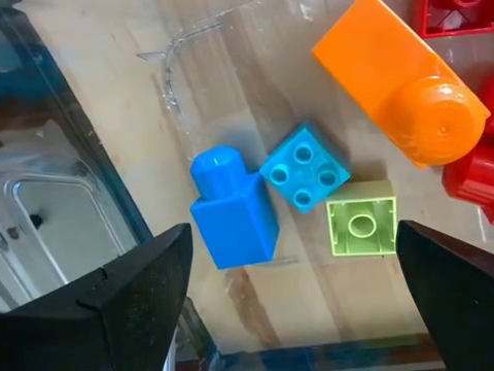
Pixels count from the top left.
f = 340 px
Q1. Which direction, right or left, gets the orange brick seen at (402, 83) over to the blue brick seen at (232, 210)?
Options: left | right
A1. left

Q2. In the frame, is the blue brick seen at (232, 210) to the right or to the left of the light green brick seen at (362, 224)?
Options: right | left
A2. left

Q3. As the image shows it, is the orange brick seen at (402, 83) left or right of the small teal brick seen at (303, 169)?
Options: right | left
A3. right

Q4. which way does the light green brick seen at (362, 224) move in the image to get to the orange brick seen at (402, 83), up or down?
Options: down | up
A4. up

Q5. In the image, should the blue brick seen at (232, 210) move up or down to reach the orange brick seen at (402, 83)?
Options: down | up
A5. up

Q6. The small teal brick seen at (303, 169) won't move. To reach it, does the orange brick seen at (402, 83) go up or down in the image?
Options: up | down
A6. down

